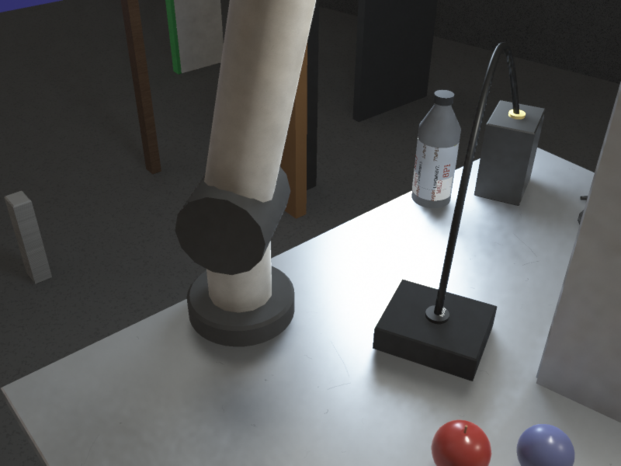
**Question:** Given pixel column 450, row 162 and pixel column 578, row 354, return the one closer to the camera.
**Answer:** pixel column 578, row 354

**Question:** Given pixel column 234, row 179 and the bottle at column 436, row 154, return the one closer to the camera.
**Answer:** pixel column 234, row 179

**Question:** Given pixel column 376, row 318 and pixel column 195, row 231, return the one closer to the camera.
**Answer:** pixel column 195, row 231

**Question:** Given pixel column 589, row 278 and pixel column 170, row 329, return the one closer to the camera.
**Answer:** pixel column 589, row 278

